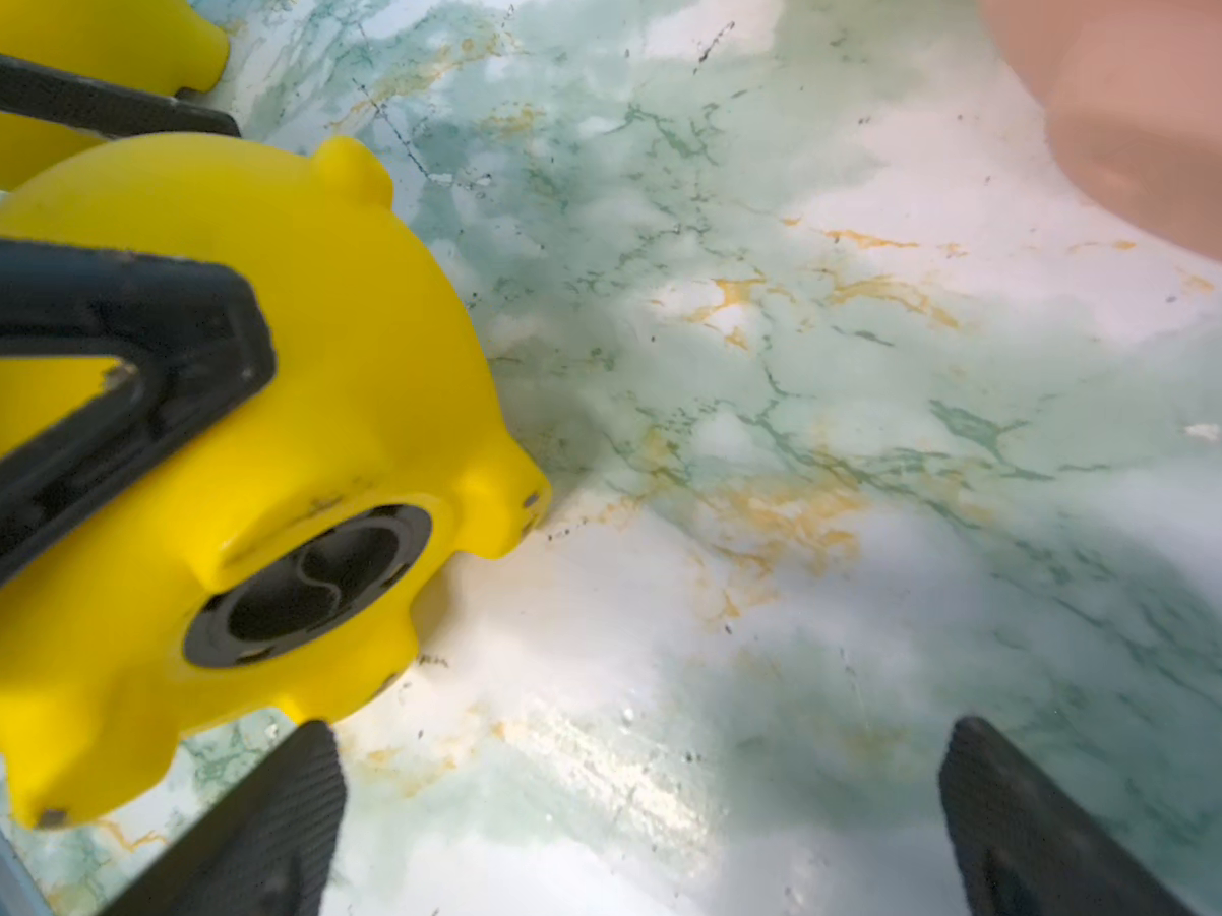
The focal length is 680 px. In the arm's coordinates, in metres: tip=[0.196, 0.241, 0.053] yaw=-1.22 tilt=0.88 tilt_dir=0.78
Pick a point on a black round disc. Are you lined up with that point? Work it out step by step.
Black round disc: pixel (317, 588)
Spot straight below the gripper: (727, 715)
Offset right in the picture ≈ -0.062 m
Offset up in the picture ≈ 0.020 m
Picture right, in the arm's axes = (cos(yaw), sin(yaw)) = (cos(-1.22), sin(-1.22)) = (0.344, -0.939)
Picture up, in the arm's axes = (-sin(yaw), cos(yaw)) = (0.939, 0.344)
Move = offset right × picture right + offset up × picture up = -0.062 × (0.344, -0.939) + 0.020 × (0.939, 0.344) = (-0.003, 0.065) m
Target = tip + move = (0.196, 0.241) + (-0.003, 0.065) = (0.193, 0.306) m
Distance to move = √((-0.003)² + 0.065²) = 0.065 m
Lined up (within 0.02 m)? 0.065 ≥ 0.02, so no
